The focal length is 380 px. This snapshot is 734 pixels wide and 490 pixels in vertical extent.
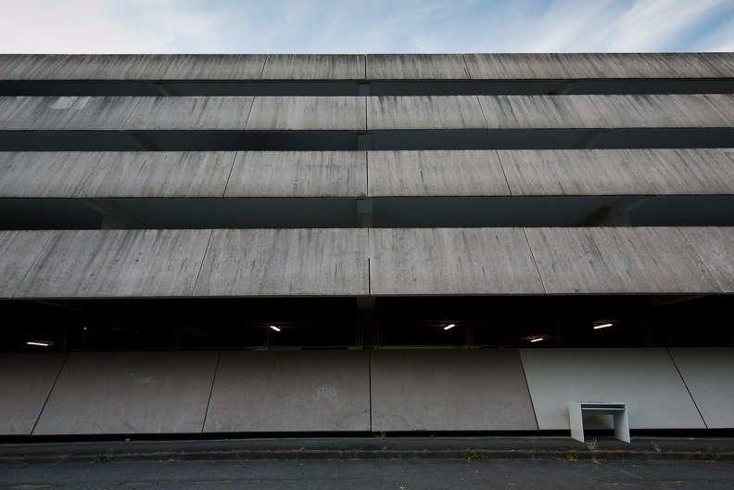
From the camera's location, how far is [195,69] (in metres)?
11.7

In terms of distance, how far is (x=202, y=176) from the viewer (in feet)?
29.9

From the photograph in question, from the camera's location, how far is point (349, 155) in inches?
377

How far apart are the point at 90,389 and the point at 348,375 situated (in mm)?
5416

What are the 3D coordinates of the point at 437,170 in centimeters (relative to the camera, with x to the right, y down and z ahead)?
(172, -181, 930)

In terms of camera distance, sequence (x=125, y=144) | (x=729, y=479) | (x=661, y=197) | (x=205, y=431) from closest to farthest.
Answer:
(x=729, y=479) < (x=205, y=431) < (x=661, y=197) < (x=125, y=144)

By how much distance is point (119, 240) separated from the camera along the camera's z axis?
26.3ft

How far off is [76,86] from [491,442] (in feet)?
48.6

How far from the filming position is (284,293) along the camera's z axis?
24.0ft

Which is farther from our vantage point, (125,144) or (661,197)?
(125,144)

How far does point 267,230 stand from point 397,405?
4500mm

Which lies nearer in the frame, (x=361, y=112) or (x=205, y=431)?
(x=205, y=431)

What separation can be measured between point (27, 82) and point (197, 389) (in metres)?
10.8

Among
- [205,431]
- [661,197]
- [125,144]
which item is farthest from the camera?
[125,144]

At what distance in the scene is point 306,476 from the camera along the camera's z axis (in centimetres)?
550

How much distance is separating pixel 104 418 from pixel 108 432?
33 cm

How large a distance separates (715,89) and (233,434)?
16915 millimetres

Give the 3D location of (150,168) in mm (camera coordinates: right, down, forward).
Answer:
(-5197, -1836, 9234)

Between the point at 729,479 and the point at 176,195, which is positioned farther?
the point at 176,195

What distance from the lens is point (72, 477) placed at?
17.8 ft

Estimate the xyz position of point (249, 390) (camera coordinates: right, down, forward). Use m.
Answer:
(-2.45, 3.03, 8.02)

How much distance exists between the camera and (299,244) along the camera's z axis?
7934 millimetres

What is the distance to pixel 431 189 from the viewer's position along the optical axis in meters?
8.95
